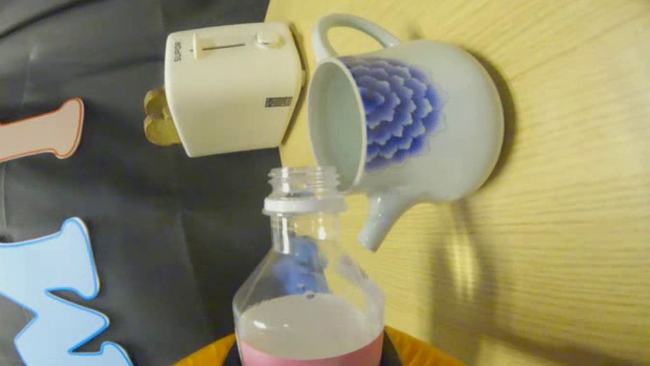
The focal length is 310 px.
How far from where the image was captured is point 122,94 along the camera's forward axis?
0.485 m

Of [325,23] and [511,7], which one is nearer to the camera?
[511,7]

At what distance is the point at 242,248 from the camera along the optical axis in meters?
0.506

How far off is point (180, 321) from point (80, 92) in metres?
0.554

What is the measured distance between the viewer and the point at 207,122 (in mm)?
354

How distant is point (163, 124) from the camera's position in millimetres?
372

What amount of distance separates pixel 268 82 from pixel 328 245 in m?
0.266

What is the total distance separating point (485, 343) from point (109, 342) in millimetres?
584

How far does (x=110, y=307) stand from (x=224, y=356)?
47.5cm

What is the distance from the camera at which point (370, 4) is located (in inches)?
7.32

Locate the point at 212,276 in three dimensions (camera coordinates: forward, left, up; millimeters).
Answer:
(477, 193, -181)

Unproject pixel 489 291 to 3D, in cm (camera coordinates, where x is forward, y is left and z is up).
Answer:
(14.2, -9.3, -6.6)

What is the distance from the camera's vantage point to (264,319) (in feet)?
0.322

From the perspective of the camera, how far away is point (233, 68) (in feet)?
0.986

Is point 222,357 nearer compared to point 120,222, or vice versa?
point 222,357

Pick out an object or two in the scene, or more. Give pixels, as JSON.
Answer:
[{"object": "teapot", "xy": [411, 120]}, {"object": "table", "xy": [597, 139]}]

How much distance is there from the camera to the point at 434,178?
0.383ft

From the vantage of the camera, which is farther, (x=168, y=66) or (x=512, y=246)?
(x=168, y=66)
